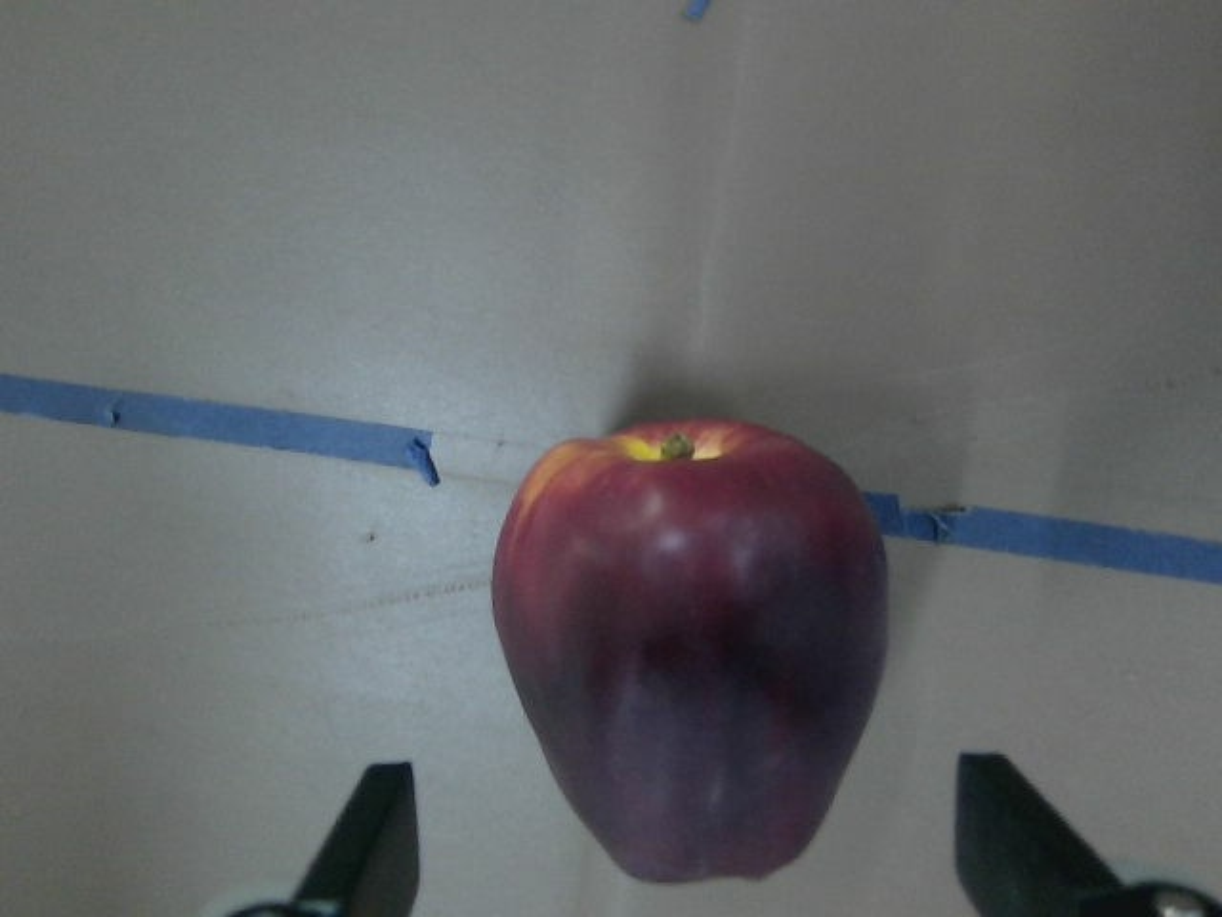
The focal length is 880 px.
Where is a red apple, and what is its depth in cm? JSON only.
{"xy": [690, 572], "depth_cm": 14.4}
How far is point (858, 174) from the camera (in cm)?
18.5
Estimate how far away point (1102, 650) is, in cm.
20.4
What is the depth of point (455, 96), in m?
0.19
